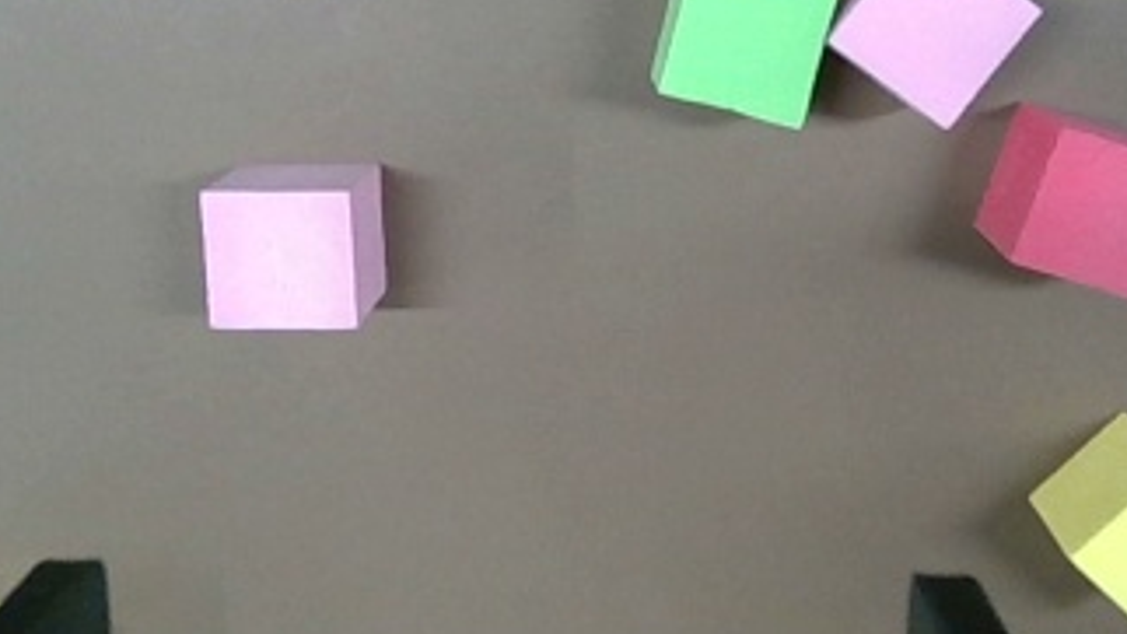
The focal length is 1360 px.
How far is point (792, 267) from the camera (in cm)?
61.7
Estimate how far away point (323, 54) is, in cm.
60.7
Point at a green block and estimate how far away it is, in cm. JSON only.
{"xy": [743, 26], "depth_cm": 53.9}
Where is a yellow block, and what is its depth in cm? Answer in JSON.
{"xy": [1125, 509], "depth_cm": 56.7}
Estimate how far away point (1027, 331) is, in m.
0.619
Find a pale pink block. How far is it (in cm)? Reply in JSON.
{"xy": [929, 26], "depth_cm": 53.3}
